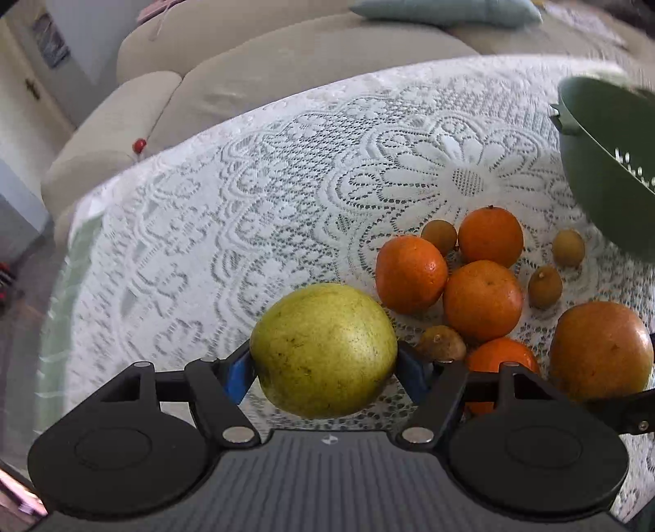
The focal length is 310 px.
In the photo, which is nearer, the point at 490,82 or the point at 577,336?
the point at 577,336

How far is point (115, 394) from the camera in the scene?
6.9cm

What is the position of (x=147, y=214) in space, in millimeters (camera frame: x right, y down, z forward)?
(-223, -72, 324)

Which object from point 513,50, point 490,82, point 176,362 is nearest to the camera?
point 176,362

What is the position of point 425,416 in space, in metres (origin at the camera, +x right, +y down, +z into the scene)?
(0.024, 0.035, 0.067)

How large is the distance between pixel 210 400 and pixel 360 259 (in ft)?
0.511

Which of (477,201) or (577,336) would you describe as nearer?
(577,336)

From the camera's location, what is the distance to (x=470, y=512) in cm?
3.4

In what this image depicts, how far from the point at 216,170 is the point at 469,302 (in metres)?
0.308

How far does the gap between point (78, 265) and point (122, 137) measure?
1.191 ft

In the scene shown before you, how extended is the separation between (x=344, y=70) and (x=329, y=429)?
48.6 centimetres

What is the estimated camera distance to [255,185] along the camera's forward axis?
0.951 feet

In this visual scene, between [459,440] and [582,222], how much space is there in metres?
0.229

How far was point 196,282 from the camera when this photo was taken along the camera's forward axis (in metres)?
0.241

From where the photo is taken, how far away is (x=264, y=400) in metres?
0.176

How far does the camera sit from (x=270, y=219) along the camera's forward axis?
25.8 centimetres

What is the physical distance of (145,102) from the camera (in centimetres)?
61.6

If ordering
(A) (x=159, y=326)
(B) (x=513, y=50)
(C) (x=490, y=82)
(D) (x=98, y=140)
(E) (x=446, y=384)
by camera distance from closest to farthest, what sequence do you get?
(E) (x=446, y=384) < (A) (x=159, y=326) < (C) (x=490, y=82) < (B) (x=513, y=50) < (D) (x=98, y=140)

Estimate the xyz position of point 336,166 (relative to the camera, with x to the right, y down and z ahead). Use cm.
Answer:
(0.7, -10.0, 27.5)

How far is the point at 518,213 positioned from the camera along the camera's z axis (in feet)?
0.655

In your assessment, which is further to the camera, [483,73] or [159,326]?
[483,73]

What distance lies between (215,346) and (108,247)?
24.5 cm

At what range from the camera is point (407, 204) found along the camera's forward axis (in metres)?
0.229
